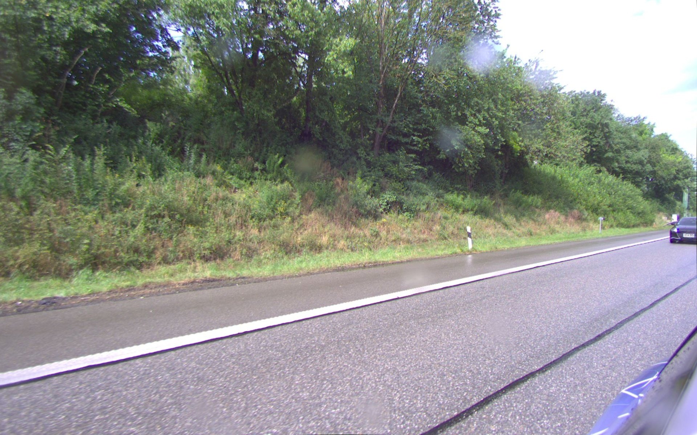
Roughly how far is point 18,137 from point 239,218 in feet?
19.9

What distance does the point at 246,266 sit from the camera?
10.8 metres

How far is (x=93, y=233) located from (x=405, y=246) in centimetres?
1119

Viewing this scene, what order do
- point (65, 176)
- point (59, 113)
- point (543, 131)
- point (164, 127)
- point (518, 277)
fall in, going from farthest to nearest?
point (543, 131) > point (164, 127) > point (59, 113) > point (65, 176) > point (518, 277)

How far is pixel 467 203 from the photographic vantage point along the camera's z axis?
22611 mm

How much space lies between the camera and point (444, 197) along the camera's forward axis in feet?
73.2

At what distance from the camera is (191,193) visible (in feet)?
38.4

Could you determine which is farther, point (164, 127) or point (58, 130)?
point (164, 127)

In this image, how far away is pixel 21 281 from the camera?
777cm

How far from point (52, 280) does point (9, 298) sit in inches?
76.5

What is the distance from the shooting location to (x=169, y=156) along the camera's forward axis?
44.9 feet

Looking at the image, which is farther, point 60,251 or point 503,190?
point 503,190

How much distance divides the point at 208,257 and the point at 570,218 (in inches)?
1222

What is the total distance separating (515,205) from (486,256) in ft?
52.0

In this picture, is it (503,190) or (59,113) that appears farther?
(503,190)

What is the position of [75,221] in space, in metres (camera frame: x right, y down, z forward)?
(-6.88, 0.19, 9.24)

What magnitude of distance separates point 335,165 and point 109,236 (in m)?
11.9

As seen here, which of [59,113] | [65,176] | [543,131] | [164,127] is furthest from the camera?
[543,131]

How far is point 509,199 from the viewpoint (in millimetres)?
28209

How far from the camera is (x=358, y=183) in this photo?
59.8 feet

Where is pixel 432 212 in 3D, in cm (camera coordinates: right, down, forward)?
(468, -4, 1894)

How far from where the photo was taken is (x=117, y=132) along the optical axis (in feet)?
40.6

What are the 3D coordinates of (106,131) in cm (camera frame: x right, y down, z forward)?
(-838, -279, 1270)
